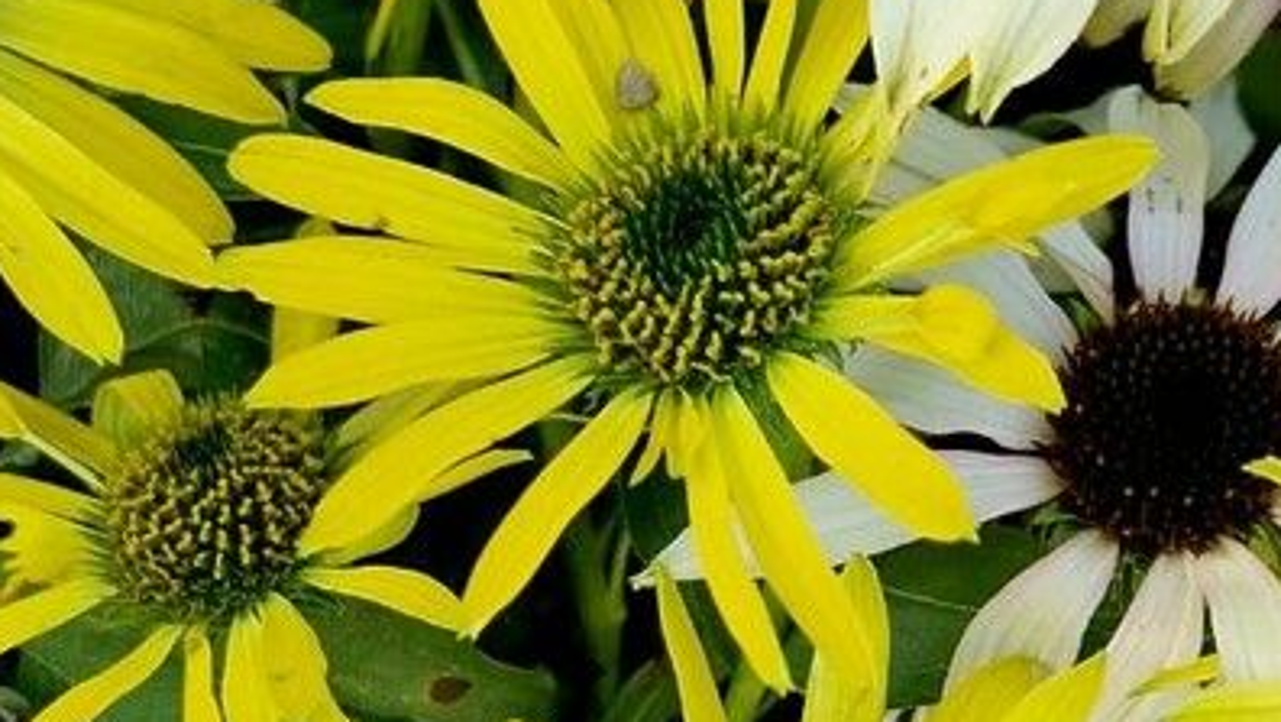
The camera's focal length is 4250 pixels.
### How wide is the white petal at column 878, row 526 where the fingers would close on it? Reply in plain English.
The estimated width of the white petal at column 878, row 526 is 0.008 m.

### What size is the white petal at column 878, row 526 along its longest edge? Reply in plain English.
The overall length of the white petal at column 878, row 526 works out to 0.034 m.

